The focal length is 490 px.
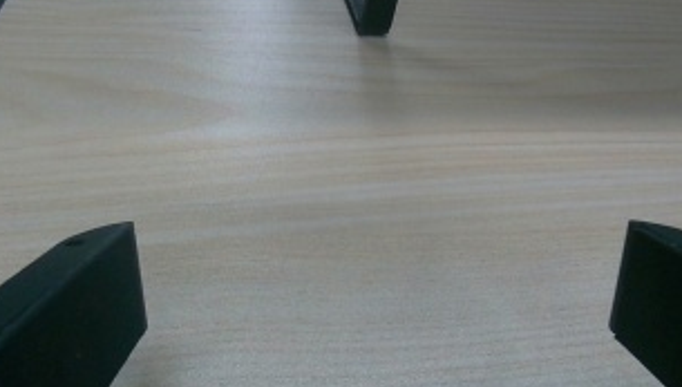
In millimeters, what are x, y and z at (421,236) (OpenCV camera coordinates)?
(30, 16, 181)

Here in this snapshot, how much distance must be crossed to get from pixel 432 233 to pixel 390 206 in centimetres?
1.9

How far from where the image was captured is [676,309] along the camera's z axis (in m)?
0.083

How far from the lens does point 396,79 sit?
0.810ft

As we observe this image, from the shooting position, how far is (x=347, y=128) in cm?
21.6

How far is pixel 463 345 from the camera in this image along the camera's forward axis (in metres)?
0.152

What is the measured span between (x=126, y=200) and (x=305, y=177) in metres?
0.066

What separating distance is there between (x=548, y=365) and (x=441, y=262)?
0.154 ft

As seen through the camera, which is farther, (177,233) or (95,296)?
(177,233)

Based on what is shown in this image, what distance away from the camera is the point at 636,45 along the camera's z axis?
30.6 centimetres

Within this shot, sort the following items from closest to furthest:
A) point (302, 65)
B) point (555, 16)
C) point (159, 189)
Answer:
point (159, 189) < point (302, 65) < point (555, 16)

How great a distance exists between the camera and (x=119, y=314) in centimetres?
8.4

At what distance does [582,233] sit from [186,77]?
0.606 ft

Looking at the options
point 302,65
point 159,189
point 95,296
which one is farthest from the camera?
point 302,65

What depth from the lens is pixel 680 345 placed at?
0.083m

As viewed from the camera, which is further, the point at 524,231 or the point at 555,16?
the point at 555,16

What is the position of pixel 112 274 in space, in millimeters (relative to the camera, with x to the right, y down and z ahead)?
(-39, 14, 82)

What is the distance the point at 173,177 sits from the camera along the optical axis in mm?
184

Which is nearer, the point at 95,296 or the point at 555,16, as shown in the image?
the point at 95,296

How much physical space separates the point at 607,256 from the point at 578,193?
1.29 inches

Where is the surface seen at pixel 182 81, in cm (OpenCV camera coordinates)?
(-7.3, -5.1, 22.3)

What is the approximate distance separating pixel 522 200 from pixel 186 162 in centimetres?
13.6

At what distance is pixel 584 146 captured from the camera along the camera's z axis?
9.09 inches
